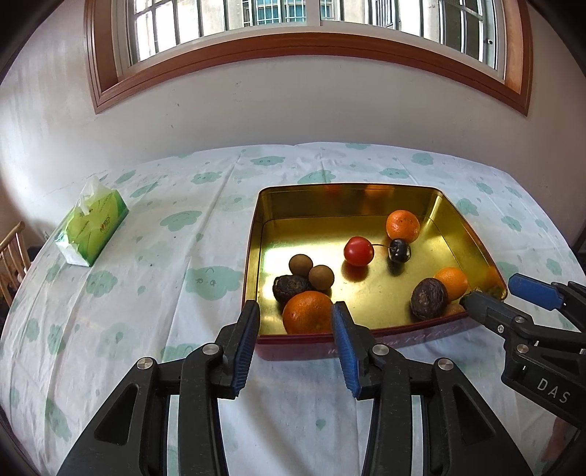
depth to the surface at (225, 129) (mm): 561
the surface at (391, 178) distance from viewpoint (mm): 363
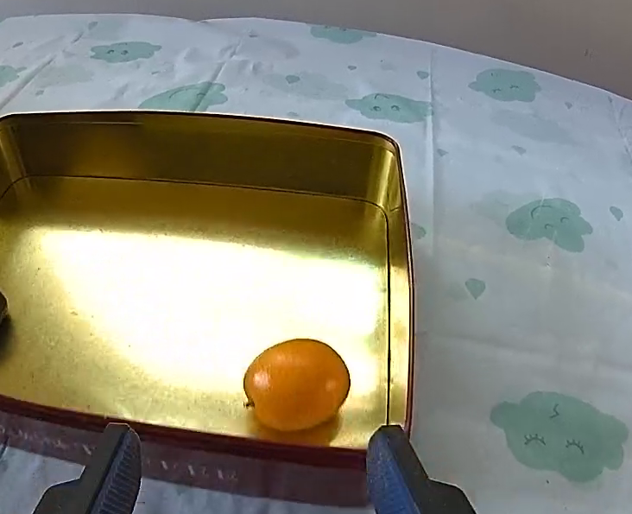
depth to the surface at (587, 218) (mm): 322
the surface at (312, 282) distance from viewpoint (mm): 264
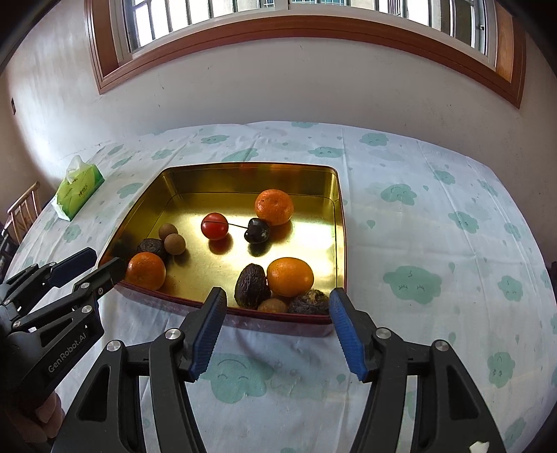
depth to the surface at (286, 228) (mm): 243
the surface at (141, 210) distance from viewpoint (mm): 232
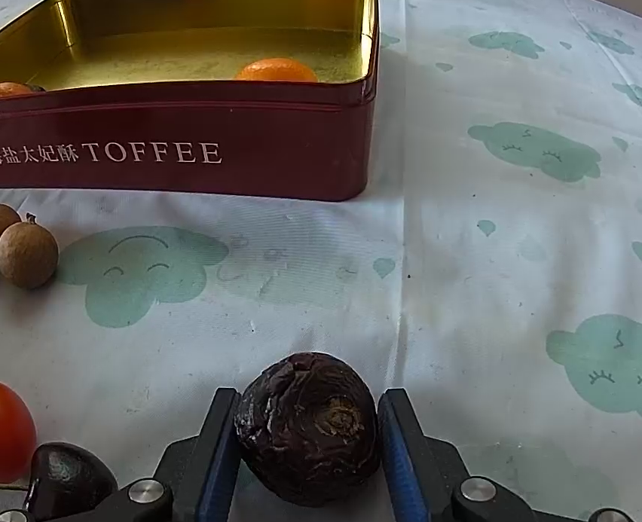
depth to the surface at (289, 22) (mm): 294
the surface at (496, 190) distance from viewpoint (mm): 190
